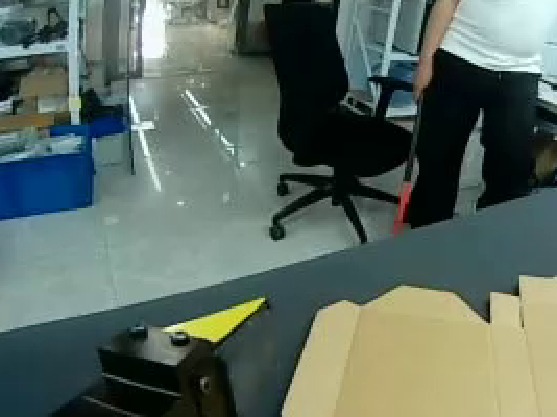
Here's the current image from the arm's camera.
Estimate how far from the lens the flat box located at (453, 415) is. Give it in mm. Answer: 327 millimetres, roughly.
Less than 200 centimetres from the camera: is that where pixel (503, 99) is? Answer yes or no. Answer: yes
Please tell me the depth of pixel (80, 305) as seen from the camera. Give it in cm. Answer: The depth is 144.0 centimetres.
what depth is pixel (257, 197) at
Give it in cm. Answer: Somewhere near 213.9 centimetres.
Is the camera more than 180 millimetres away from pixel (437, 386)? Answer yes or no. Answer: yes
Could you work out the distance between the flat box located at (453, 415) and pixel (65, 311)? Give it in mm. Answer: It comes to 1423 millimetres.
